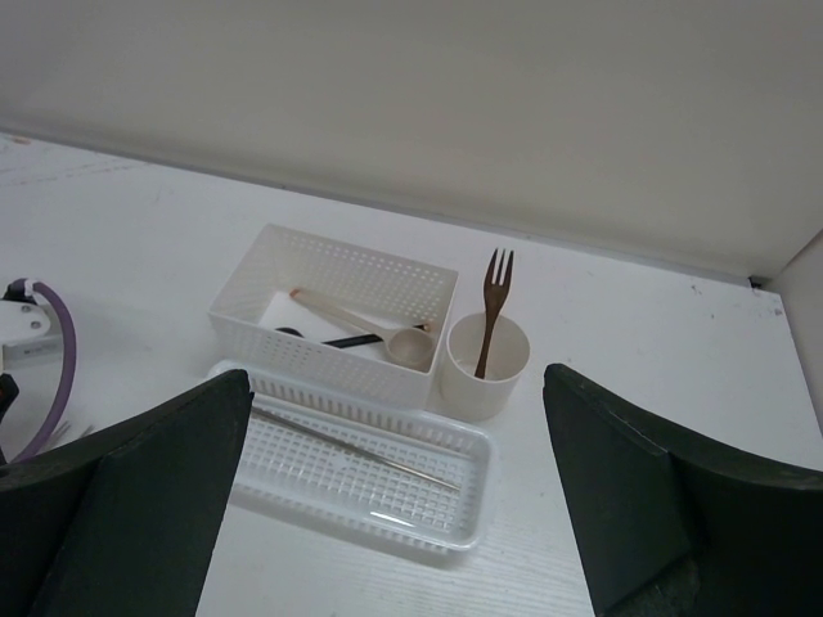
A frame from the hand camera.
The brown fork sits 328 millimeters from the gripper's fingertips.
